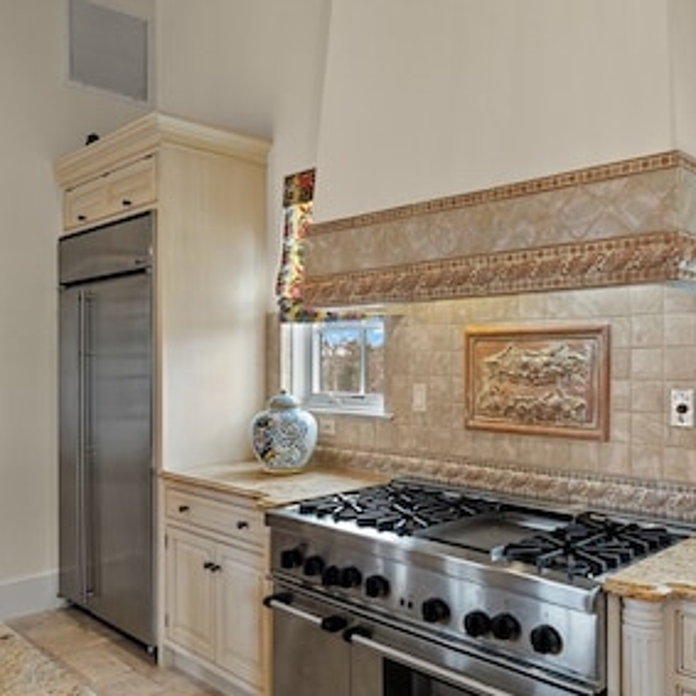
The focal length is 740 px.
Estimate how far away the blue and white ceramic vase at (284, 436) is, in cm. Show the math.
Edges: (284, 392), (284, 472)
Physical size ≈ 35.6 cm
Size in pixels = 472 - 392 = 80 px
Distance = focal length * physical size / size in pixels = 740 * 35.6 / 80 = 329.3 cm
